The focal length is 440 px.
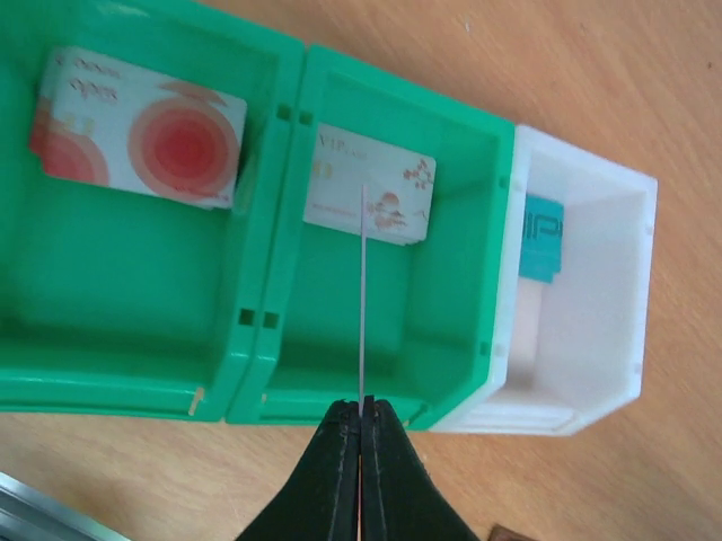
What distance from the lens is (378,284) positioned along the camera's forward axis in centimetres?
28.8

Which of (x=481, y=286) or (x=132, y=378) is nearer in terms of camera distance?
(x=132, y=378)

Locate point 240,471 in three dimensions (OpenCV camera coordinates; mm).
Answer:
(-67, 118, 254)

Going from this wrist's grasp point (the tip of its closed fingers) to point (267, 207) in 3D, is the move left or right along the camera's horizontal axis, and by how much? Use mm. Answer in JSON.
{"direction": "left", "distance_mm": 38}

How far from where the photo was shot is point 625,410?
1.248ft

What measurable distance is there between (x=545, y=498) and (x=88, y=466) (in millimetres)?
318

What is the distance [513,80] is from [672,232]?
22.1 cm

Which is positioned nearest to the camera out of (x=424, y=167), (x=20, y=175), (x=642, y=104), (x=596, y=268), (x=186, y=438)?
(x=20, y=175)

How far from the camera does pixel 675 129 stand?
1.376 feet

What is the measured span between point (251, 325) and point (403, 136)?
5.68 inches

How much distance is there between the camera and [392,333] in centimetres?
29.1

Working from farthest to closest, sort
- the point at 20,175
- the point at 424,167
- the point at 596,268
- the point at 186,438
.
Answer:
the point at 596,268, the point at 424,167, the point at 186,438, the point at 20,175

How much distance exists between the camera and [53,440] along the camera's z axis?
0.719 feet

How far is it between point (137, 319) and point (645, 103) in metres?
0.456

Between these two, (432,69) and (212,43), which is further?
(432,69)

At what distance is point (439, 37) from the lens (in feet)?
1.038

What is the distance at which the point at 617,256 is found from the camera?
292 millimetres

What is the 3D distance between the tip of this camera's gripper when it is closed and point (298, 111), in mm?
142

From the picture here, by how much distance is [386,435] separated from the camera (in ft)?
0.245

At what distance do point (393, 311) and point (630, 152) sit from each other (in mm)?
277

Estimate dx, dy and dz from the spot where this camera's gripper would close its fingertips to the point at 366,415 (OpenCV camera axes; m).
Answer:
(0.001, -0.006, -0.011)

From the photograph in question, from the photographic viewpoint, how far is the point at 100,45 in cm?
20.5

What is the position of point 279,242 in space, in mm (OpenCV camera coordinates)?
(-33, -10, 185)

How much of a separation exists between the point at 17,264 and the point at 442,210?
0.231 meters

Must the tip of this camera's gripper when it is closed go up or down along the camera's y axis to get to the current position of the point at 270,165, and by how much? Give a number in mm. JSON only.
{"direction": "up", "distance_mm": 77}

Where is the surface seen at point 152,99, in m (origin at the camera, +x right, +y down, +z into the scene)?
(-0.103, -0.084, 0.220)

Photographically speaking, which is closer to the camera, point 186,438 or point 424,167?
point 186,438
